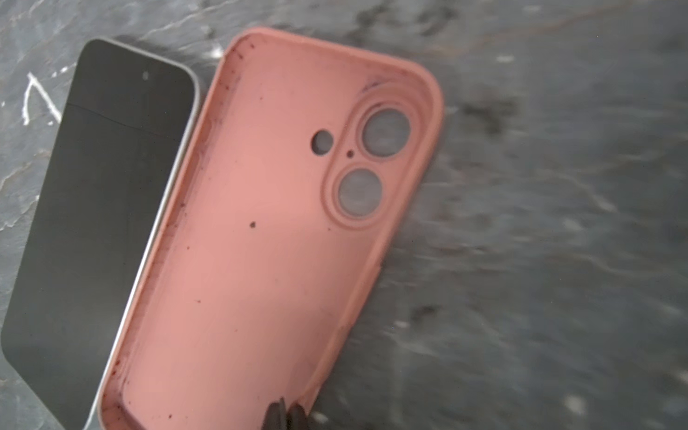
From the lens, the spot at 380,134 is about 3.9 inches away.
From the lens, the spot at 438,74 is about 3.9 inches away.
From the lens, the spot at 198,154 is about 4.3 inches away.
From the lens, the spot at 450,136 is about 3.8 inches away.
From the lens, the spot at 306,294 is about 3.9 inches away.
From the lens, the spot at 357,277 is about 3.8 inches away.
